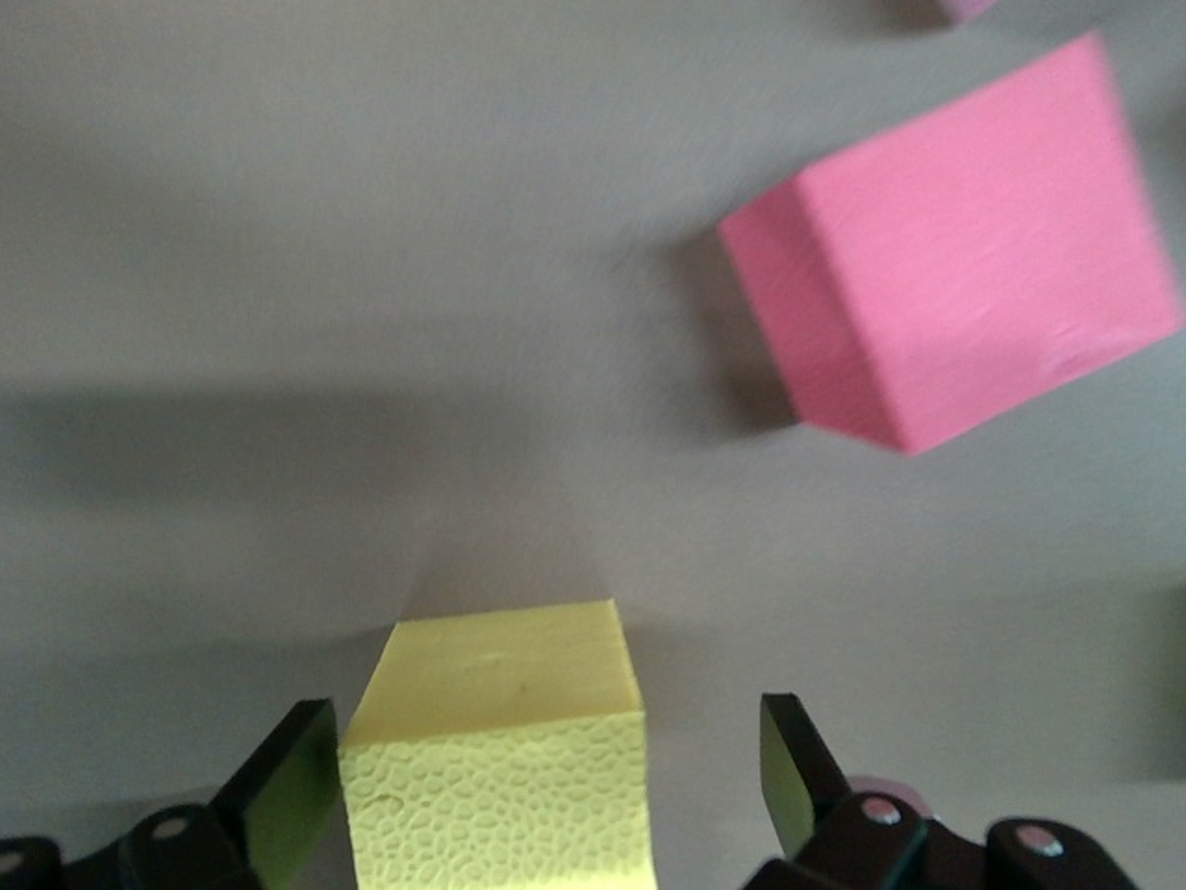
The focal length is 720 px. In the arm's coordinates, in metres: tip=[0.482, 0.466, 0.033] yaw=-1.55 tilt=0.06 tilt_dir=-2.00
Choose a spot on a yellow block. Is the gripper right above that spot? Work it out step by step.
Yellow block: pixel (501, 772)
Where the gripper would land: (550, 709)
Gap right in the image ≈ -0.009 m
Gap up in the image ≈ 0.003 m
Image right, in the arm's axes = (cos(yaw), sin(yaw)) = (cos(-1.55), sin(-1.55)) = (0.021, -1.000)
Image up, in the arm's axes = (-sin(yaw), cos(yaw)) = (1.000, 0.021)
Move = gap right * image right + gap up * image up = -0.009 * (0.021, -1.000) + 0.003 * (1.000, 0.021) = (0.003, 0.009) m
Goal = tip + move = (0.482, 0.466) + (0.003, 0.009) = (0.485, 0.475) m
Distance to move = sqrt(0.003^2 + 0.009^2) = 0.009 m
Lined up (within 0.02 m)? 0.009 < 0.02, so yes
